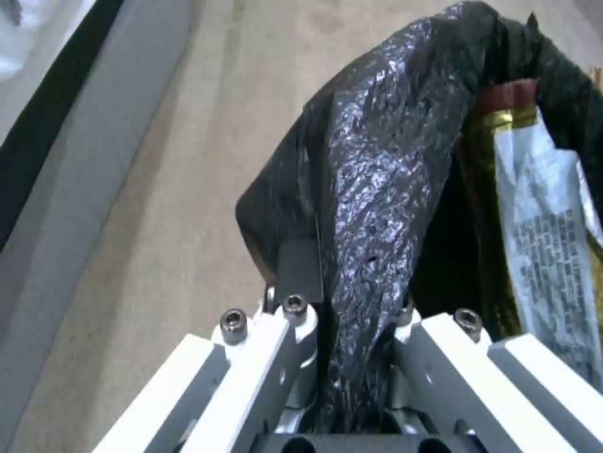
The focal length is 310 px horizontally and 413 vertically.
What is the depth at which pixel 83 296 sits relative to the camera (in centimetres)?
56.5

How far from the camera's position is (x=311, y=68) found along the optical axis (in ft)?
2.69

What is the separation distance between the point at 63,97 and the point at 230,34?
554mm

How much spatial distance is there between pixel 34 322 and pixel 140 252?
0.576 feet

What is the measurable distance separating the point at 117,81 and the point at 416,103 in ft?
2.26

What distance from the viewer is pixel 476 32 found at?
0.13 meters

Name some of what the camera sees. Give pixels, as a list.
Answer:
- bag [377, 189]
- yellow-brown snack wrapper [539, 208]

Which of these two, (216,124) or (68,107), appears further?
(216,124)

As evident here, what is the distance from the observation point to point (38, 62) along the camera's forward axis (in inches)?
15.57

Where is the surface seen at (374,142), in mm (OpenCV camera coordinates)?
(25, -23, 111)

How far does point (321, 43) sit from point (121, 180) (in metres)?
0.58

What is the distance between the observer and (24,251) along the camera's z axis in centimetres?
46.1

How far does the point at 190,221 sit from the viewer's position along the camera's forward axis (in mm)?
624

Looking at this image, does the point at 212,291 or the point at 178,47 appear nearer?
the point at 212,291

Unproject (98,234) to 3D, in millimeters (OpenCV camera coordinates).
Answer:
(-416, 9, 618)

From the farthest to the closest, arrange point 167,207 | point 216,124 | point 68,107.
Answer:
point 216,124 > point 167,207 > point 68,107

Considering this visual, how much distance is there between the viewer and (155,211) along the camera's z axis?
0.64 m

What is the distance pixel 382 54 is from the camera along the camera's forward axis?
120mm
